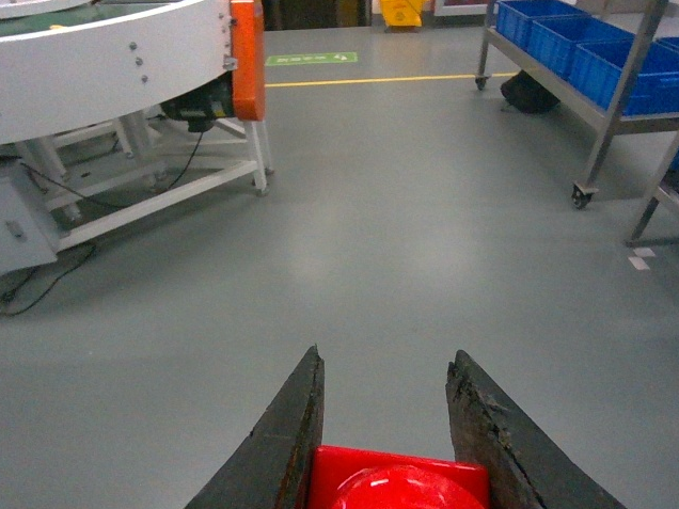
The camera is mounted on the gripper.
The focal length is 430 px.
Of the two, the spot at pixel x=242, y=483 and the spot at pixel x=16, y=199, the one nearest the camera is the spot at pixel x=242, y=483.
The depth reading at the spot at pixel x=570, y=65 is 6.3 ft.
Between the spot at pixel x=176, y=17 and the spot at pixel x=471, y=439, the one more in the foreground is the spot at pixel x=471, y=439.
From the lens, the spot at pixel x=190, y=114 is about 5.4 ft away.
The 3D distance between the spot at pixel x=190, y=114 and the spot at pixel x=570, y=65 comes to 5.5 ft.
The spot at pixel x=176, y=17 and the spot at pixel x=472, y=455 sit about 5.0 ft from each other.
